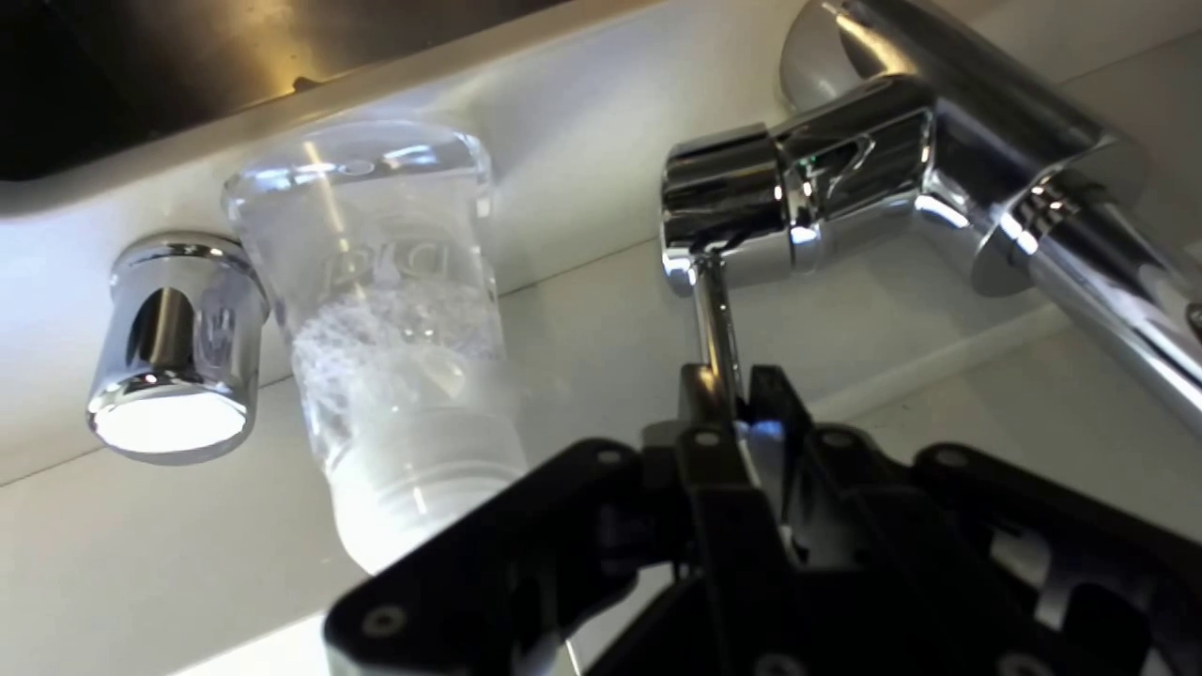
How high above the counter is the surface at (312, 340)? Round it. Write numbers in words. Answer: Eight centimetres.
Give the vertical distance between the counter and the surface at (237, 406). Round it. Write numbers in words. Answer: Six centimetres.
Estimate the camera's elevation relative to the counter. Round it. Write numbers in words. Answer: Twenty-one centimetres.
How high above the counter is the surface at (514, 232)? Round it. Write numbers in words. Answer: Zero centimetres.
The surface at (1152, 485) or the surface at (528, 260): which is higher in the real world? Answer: The surface at (1152, 485).
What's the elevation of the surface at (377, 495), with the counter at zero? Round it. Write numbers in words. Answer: Twelve centimetres.
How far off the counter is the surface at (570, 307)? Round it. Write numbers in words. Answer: Two centimetres.
